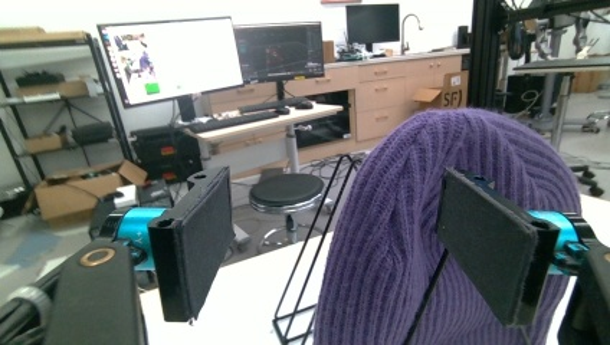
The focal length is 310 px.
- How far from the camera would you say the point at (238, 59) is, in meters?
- The point at (238, 59) sits about 1.707 meters away.
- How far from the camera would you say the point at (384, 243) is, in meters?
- The point at (384, 243) sits about 0.148 meters away.
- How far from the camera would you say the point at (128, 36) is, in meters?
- The point at (128, 36) sits about 1.411 meters away.
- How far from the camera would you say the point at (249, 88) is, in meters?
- The point at (249, 88) sits about 2.546 meters away.
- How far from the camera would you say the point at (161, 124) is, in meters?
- The point at (161, 124) sits about 2.876 meters away.
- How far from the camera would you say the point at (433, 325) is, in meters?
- The point at (433, 325) sits about 0.201 meters away.
